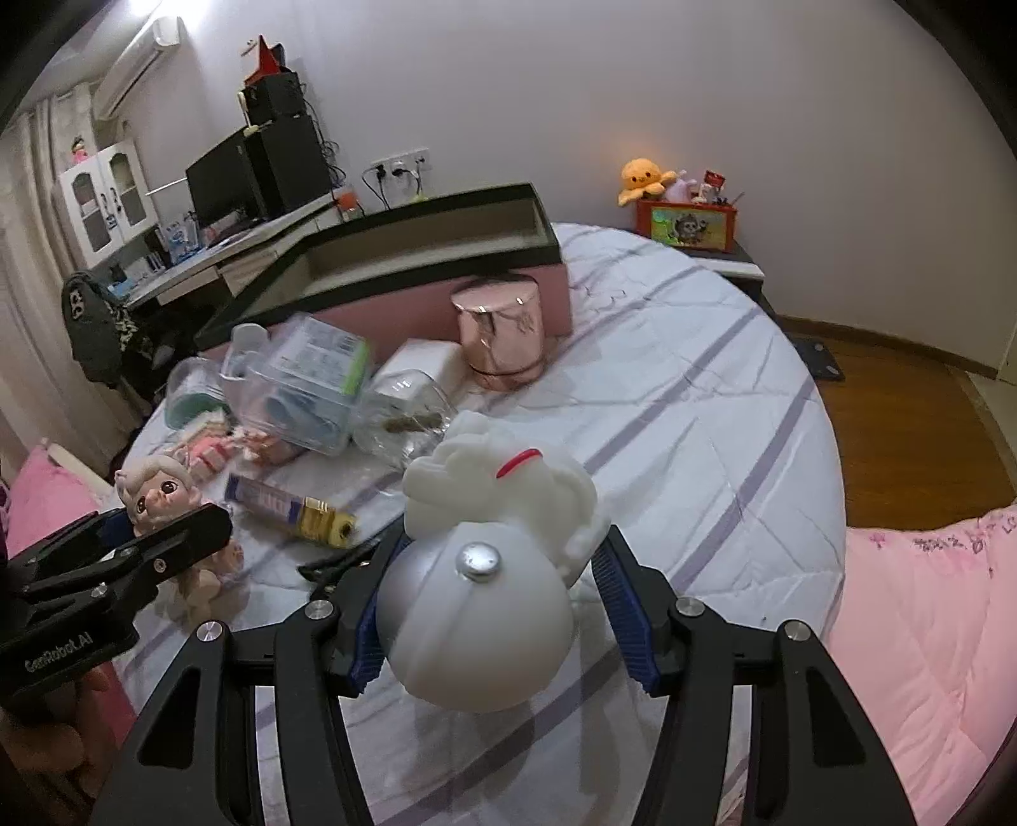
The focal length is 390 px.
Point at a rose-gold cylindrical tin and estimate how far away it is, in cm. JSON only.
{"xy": [499, 311], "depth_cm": 18.2}
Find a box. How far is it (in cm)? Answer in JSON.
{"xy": [675, 225], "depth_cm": 101.4}
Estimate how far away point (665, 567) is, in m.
0.12
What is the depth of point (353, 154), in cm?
118.4
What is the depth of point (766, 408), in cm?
16.7
